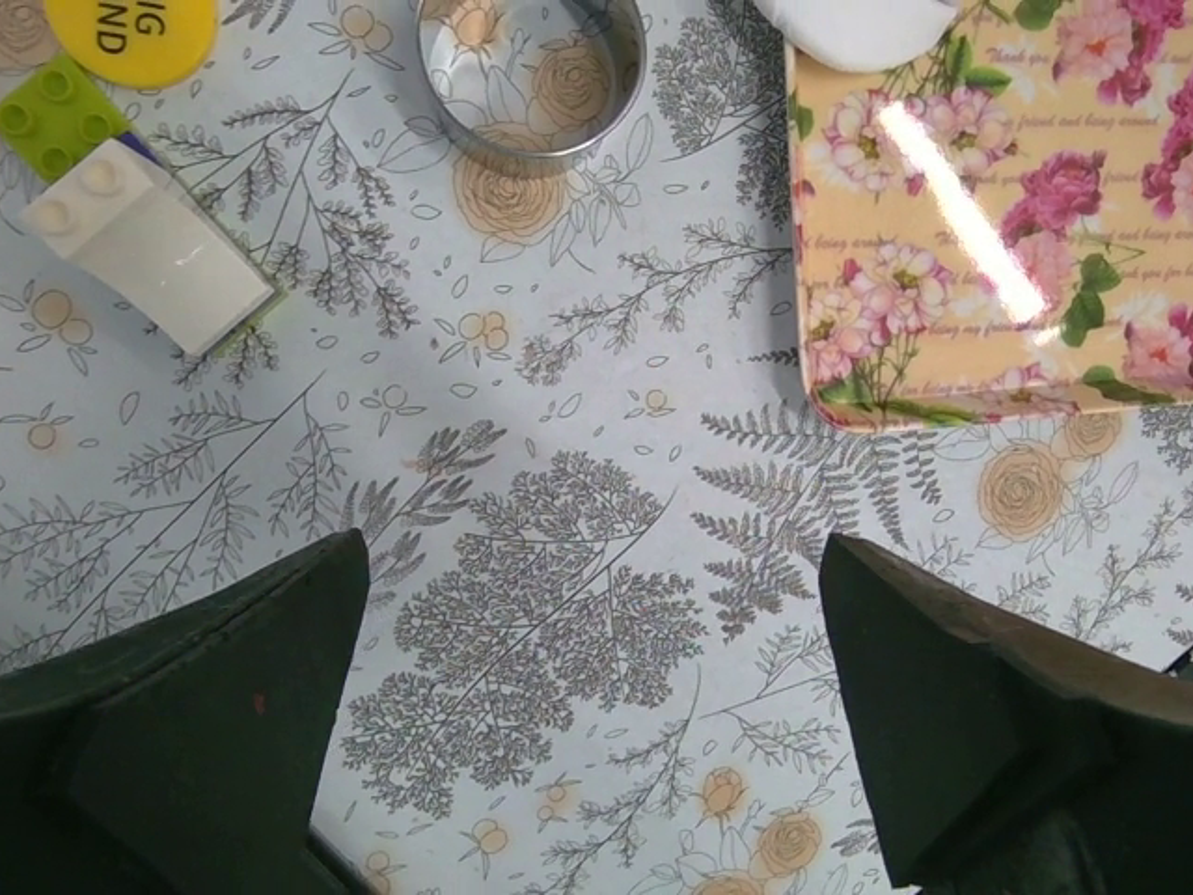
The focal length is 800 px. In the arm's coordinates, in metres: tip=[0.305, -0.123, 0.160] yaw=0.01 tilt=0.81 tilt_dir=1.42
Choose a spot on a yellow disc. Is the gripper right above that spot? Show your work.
Yellow disc: pixel (138, 41)
Where the gripper would land: (534, 476)
Offset right in the image ≈ -0.126 m
Offset up in the image ≈ 0.141 m
Image right, in the arm's axes = (cos(yaw), sin(yaw)) = (cos(0.01), sin(0.01)) = (1.000, 0.010)
Image up, in the arm's axes = (-sin(yaw), cos(yaw)) = (-0.010, 1.000)
Move = offset right × image right + offset up × image up = -0.126 × (1.000, 0.010) + 0.141 × (-0.010, 1.000) = (-0.127, 0.140) m
New position = tip + move = (0.305, -0.123) + (-0.127, 0.140) = (0.178, 0.017) m
Distance to move = √((-0.127)² + 0.140²) = 0.189 m
Lined up (within 0.02 m)? 0.189 ≥ 0.02, so no
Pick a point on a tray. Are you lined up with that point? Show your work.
Tray: pixel (1093, 191)
Where the gripper would land: (534, 476)
Offset right in the image ≈ 0.219 m
Offset up in the image ≈ 0.110 m
Image right, in the arm's axes = (cos(yaw), sin(yaw)) = (cos(0.01), sin(0.01)) = (1.000, 0.010)
Image up, in the arm's axes = (-sin(yaw), cos(yaw)) = (-0.010, 1.000)
Move = offset right × image right + offset up × image up = 0.219 × (1.000, 0.010) + 0.110 × (-0.010, 1.000) = (0.218, 0.112) m
New position = tip + move = (0.305, -0.123) + (0.218, 0.112) = (0.523, -0.011) m
Distance to move = √(0.218² + 0.112²) = 0.245 m
Lined up (within 0.02 m)? 0.245 ≥ 0.02, so no
